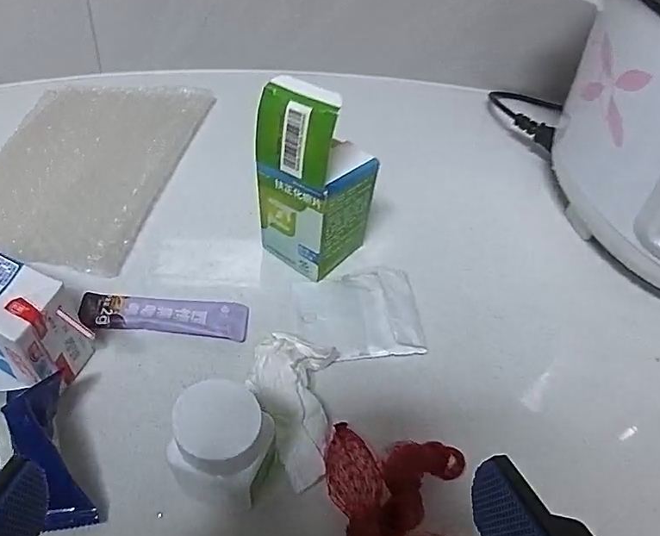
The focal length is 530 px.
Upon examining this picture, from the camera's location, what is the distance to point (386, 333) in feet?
1.02

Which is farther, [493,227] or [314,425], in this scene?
[493,227]

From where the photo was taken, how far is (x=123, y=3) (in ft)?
1.43

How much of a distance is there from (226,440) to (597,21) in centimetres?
37.2

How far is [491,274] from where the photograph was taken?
35.8 centimetres

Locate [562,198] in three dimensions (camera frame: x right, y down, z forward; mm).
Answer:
(201, -62, 426)

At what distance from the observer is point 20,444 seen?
208 millimetres

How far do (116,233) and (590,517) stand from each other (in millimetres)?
353

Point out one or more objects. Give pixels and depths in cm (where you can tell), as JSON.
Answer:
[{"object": "red net", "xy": [395, 501]}, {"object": "blue wrapper", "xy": [33, 436], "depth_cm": 21.2}, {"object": "white bottle", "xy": [218, 449], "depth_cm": 19.3}, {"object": "white worktop", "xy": [554, 358], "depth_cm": 31.6}, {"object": "crumpled tissue", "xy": [295, 393], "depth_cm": 26.0}]

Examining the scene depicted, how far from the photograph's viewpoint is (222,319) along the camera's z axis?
30.7cm

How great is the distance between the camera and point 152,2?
1.439ft

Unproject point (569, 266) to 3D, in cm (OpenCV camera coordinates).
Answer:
(18.2, -0.4, 37.3)

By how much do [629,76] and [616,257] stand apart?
0.447 feet

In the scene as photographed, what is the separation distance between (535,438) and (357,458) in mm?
111

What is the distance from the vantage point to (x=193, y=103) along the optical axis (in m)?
0.46

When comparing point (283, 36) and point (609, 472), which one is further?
point (283, 36)

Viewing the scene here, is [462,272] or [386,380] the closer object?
[386,380]

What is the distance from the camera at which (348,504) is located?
0.773 ft
